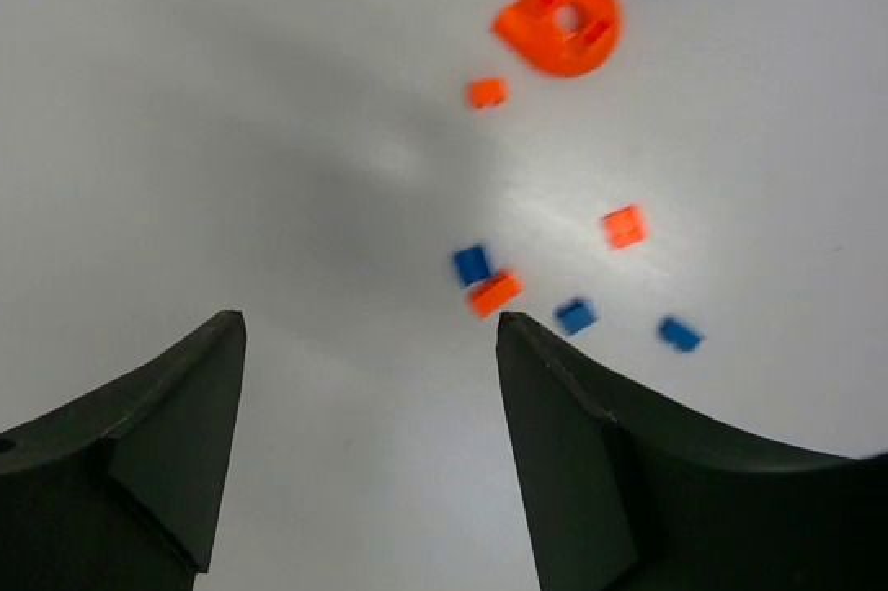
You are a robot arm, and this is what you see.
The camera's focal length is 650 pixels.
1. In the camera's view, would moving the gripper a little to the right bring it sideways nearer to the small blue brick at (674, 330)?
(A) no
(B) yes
B
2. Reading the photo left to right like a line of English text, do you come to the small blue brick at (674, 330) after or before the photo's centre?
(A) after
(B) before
A
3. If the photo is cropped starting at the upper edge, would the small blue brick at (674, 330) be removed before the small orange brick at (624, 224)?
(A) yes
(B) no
B
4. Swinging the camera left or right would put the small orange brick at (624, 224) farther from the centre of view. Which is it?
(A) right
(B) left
B
